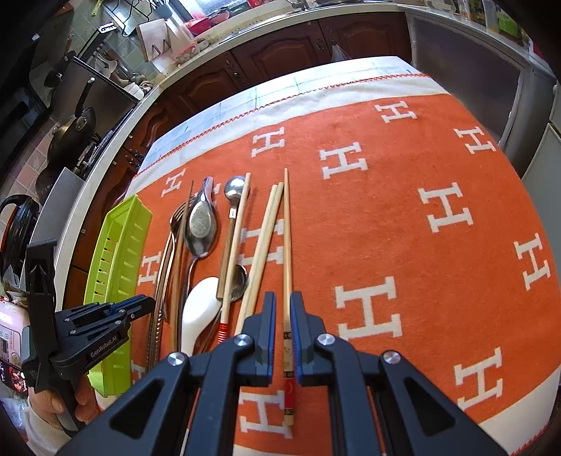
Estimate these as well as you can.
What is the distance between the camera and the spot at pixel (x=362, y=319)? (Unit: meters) 0.140 meters or so.
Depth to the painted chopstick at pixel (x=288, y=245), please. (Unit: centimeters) Estimated at 18.3 centimeters.
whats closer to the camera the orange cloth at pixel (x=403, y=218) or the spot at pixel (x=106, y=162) That would be the orange cloth at pixel (x=403, y=218).
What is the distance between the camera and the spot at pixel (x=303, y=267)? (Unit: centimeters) I'd estimate 17.4 centimeters.
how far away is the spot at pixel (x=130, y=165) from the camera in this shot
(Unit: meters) I'd say 0.541 meters.
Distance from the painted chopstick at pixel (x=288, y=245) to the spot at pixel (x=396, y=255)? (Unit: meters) Somewhere around 0.090 meters.
